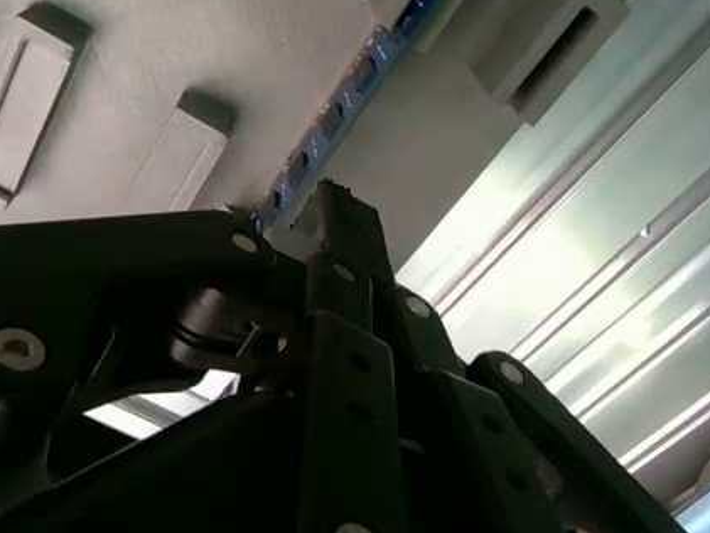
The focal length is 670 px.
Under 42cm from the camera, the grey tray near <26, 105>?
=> yes
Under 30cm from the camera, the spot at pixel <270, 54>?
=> yes
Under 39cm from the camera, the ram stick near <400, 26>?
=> yes
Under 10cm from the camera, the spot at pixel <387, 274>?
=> no
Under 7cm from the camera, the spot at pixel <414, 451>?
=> no
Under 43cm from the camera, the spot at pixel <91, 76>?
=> yes
